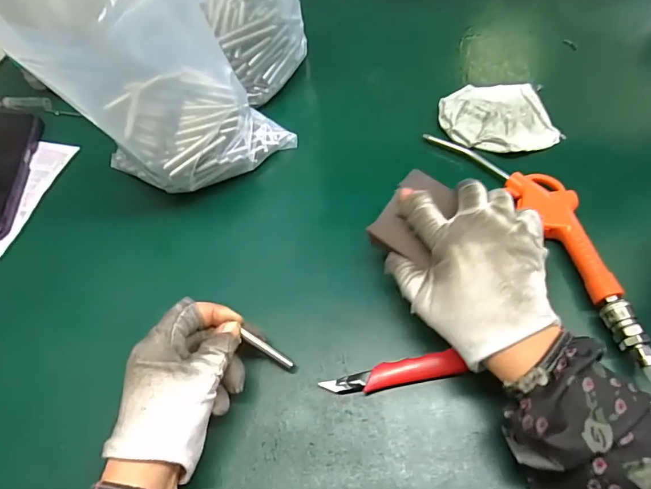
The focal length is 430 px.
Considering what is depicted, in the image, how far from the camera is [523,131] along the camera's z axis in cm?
42.9

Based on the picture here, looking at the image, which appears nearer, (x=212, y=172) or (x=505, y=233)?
(x=505, y=233)

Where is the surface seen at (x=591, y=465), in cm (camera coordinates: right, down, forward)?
(15.2, 12.6, 22.7)

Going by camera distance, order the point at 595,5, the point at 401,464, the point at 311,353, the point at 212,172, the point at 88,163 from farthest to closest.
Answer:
1. the point at 595,5
2. the point at 88,163
3. the point at 212,172
4. the point at 311,353
5. the point at 401,464

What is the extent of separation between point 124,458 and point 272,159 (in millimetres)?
302

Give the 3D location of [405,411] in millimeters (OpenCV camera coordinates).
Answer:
(59, 123, 309)

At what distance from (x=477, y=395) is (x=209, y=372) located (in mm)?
192

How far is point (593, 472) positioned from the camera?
0.225m

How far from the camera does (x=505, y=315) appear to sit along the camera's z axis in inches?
9.98

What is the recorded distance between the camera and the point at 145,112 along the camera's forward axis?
0.409 meters

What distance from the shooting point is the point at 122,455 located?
0.885ft

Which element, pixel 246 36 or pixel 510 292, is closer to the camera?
pixel 510 292

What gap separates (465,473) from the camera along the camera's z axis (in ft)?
0.925

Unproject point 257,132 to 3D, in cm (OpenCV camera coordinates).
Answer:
(-6.6, -11.2, 44.8)

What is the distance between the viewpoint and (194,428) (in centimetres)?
28.1

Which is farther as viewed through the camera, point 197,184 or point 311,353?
point 197,184

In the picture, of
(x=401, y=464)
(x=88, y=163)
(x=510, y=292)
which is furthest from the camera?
(x=88, y=163)

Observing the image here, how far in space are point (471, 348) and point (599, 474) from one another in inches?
3.79

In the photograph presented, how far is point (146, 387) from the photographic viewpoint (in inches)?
11.11

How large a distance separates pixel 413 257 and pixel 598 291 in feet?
0.492

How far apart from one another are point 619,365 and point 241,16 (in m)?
0.467

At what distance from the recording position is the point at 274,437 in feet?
1.039

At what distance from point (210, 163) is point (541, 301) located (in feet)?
0.991
